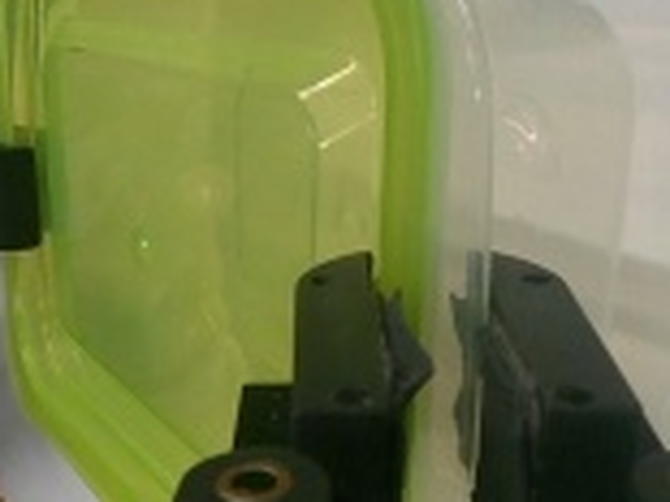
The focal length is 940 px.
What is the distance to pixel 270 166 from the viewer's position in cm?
17.5

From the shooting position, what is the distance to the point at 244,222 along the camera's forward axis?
183 millimetres

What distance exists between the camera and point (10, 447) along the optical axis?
1.062 feet

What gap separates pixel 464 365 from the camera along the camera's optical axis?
9.4 centimetres

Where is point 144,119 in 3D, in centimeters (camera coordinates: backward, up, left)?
(-19.3, 2.7, 3.9)

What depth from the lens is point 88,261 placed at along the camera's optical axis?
0.217m

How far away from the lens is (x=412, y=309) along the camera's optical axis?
0.096m

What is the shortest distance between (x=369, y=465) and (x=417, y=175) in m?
0.032

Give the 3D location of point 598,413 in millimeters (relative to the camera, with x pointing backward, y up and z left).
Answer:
(-71, -12, -20)

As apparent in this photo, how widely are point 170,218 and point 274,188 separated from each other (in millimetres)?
30

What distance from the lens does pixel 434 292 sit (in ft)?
0.311

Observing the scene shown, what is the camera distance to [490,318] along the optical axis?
3.69 inches

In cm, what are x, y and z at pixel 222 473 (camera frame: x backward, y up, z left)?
(-7.1, -1.7, 0.8)

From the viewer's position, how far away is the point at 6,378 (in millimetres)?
348

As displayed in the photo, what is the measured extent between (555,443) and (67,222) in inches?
6.68
